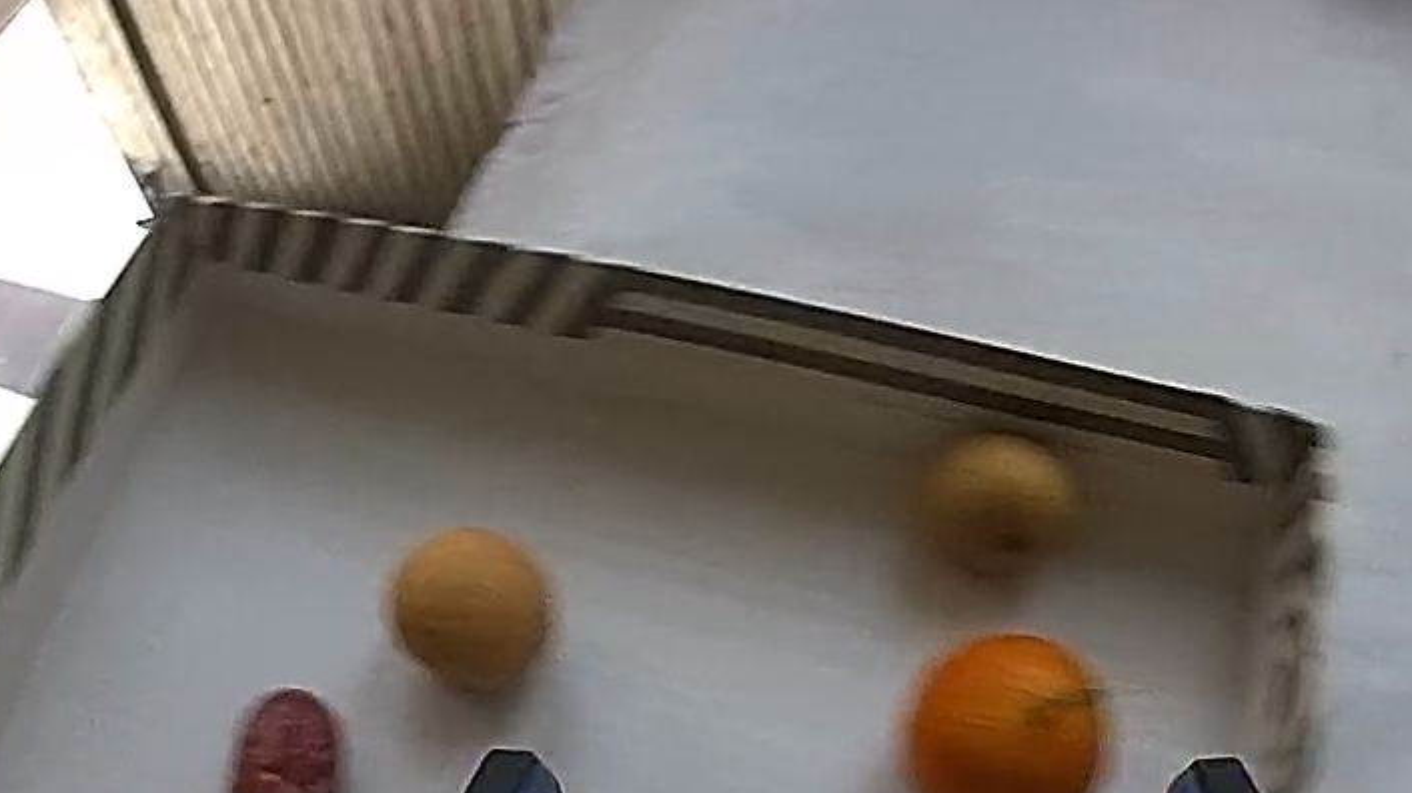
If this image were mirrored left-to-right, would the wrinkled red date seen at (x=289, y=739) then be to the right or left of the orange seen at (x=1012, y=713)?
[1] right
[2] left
1

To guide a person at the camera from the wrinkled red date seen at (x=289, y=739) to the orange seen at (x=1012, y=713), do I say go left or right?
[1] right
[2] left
1

